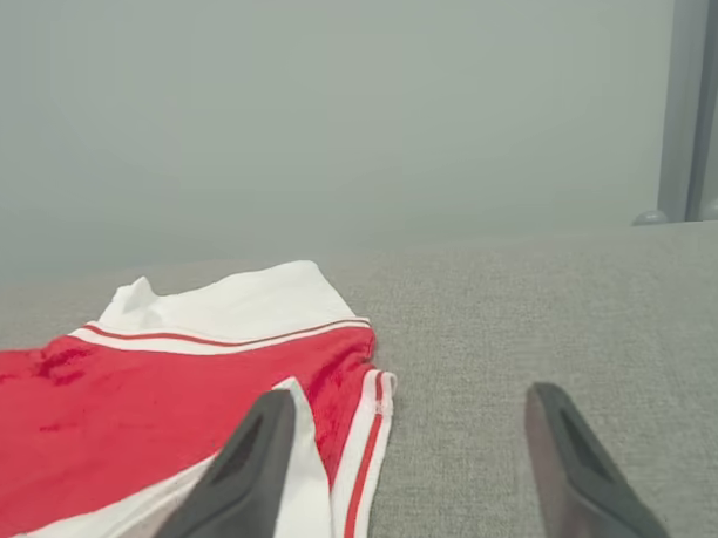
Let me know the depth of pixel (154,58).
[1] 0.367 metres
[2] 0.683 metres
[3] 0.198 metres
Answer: [2]
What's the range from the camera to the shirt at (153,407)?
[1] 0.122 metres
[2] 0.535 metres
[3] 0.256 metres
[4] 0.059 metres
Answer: [3]
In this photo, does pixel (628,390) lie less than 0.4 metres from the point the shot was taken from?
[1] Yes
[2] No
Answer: [1]
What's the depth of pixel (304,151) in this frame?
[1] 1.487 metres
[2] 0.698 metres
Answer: [2]
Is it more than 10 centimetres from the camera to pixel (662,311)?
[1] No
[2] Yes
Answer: [2]
